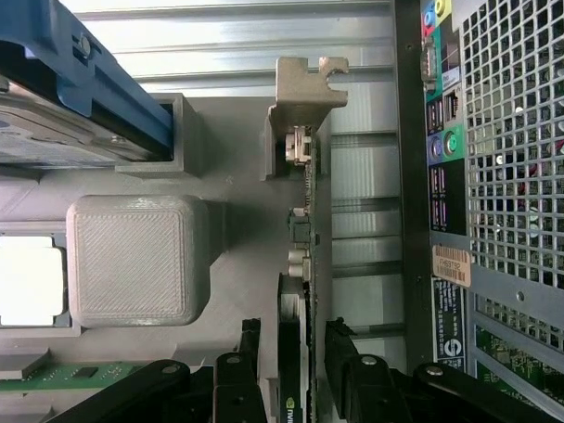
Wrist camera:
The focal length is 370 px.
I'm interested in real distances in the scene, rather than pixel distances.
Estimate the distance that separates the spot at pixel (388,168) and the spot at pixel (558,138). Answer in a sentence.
distance from the spot at pixel (388,168) to the spot at pixel (558,138) is roughly 4.4 inches
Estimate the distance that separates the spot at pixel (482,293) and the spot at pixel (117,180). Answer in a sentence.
distance from the spot at pixel (482,293) to the spot at pixel (117,180) is roughly 7.9 inches
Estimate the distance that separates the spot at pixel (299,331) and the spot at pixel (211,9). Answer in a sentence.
distance from the spot at pixel (299,331) to the spot at pixel (211,9) is roughly 7.6 inches
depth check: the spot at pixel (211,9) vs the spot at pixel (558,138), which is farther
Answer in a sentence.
Measured from the camera, the farther of the spot at pixel (211,9) and the spot at pixel (558,138) is the spot at pixel (211,9).
